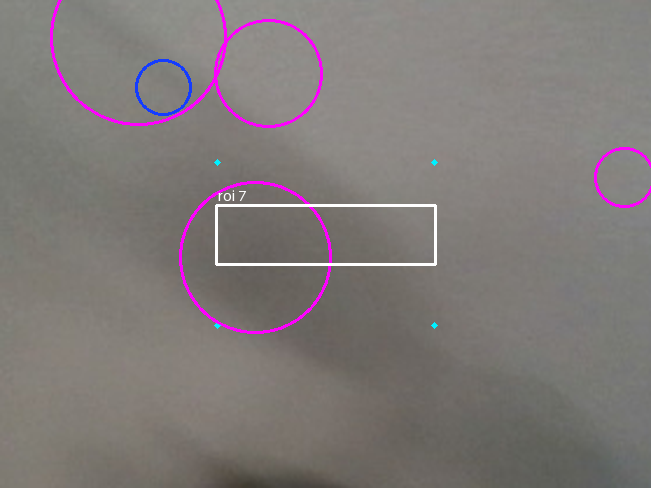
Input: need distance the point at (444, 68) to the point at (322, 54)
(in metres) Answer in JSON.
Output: {"answer_m": 0.03}
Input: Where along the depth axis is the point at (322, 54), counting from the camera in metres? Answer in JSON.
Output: {"answer_m": 0.21}
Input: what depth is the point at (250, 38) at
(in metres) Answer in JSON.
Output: {"answer_m": 0.21}
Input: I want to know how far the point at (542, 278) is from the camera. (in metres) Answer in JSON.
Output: {"answer_m": 0.21}
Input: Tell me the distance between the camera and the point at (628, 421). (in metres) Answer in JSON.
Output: {"answer_m": 0.22}
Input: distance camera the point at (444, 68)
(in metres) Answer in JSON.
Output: {"answer_m": 0.21}
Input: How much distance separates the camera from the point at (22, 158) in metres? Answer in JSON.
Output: {"answer_m": 0.22}
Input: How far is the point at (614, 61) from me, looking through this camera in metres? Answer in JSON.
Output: {"answer_m": 0.20}
